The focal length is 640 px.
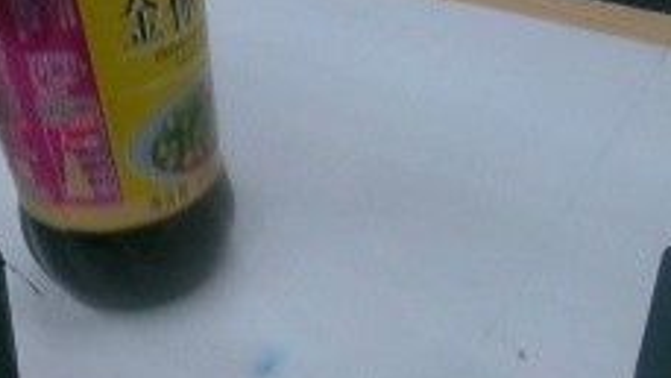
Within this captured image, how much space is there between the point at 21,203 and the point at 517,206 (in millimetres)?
165

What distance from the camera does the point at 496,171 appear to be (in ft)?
0.830

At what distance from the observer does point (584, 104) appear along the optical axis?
298mm

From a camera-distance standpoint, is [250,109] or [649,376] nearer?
[649,376]

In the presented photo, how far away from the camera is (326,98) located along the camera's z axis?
0.295 metres

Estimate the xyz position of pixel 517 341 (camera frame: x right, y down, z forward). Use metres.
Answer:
(0.052, 0.044, 0.186)

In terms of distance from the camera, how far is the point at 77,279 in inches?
6.87

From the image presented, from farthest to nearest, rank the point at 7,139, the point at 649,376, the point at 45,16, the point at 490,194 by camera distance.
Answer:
the point at 490,194
the point at 7,139
the point at 45,16
the point at 649,376

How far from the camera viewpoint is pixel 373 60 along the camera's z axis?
32.6cm

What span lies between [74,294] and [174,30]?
85 millimetres

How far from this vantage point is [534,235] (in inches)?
8.79

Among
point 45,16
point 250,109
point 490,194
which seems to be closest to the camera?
point 45,16

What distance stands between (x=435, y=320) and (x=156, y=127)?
97 mm

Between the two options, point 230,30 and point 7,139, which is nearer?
point 7,139

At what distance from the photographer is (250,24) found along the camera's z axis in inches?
14.10

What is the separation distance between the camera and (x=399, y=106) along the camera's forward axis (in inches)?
11.43

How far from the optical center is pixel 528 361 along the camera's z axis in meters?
0.179

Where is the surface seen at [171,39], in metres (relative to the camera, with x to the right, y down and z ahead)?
(-0.039, -0.035, 0.151)

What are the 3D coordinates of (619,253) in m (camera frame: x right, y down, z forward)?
(0.093, 0.022, 0.218)

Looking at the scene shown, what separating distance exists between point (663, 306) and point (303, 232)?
14.3 cm

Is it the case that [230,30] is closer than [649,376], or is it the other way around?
[649,376]

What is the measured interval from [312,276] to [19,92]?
0.334 ft

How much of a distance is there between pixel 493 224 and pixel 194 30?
12.4cm
